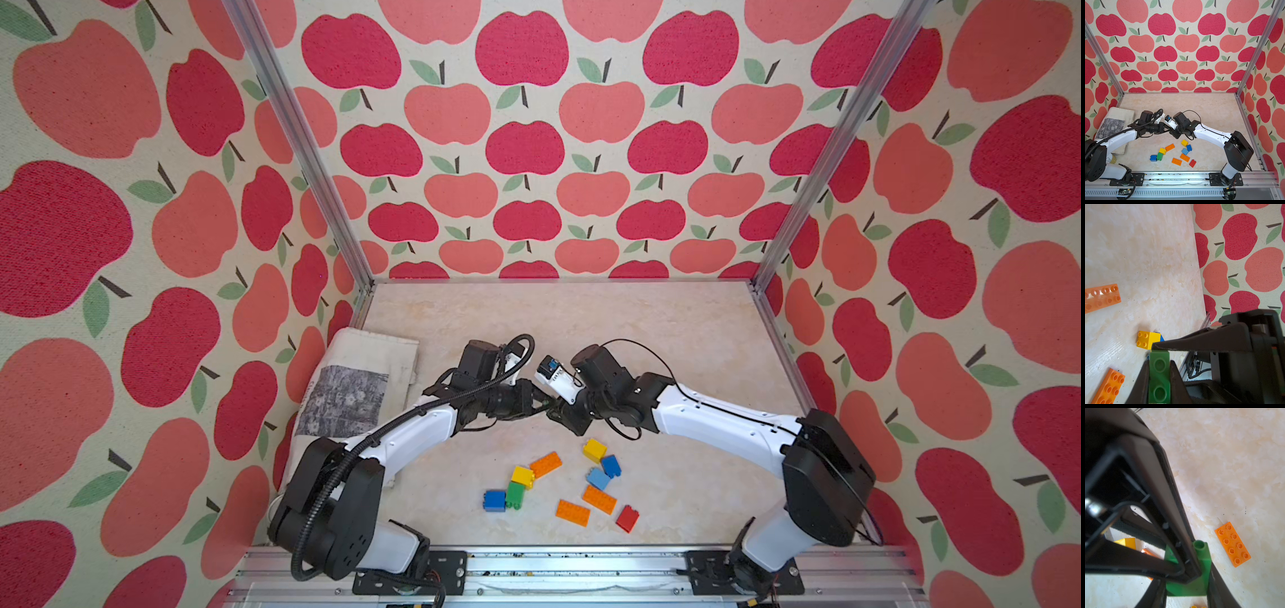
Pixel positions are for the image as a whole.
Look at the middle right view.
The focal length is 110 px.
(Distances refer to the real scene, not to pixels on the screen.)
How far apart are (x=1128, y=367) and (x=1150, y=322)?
3.96 inches

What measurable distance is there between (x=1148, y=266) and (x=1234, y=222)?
1.740ft

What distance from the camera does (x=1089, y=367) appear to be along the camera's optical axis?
137mm

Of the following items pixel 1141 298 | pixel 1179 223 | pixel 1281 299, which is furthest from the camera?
pixel 1281 299

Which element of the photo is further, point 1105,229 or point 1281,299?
point 1281,299

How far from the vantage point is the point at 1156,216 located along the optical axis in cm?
30.3

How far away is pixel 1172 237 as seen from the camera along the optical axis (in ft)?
1.267

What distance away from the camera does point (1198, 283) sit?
24.06 inches

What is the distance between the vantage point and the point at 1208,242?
25.72 inches

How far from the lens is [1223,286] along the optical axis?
2.302 feet

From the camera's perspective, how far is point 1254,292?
0.662 m

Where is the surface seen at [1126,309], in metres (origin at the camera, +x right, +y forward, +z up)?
(-0.115, 0.200, -0.011)

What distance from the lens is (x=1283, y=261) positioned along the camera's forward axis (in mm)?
586

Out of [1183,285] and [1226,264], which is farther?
[1226,264]

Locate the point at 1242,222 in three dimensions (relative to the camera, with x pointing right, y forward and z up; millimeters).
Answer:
(253, 582, 352)

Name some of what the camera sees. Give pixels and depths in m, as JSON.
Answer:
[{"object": "green lego brick", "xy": [1159, 377], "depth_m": 0.082}]

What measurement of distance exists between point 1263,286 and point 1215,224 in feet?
1.225

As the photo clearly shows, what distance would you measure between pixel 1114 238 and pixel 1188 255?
0.363 meters
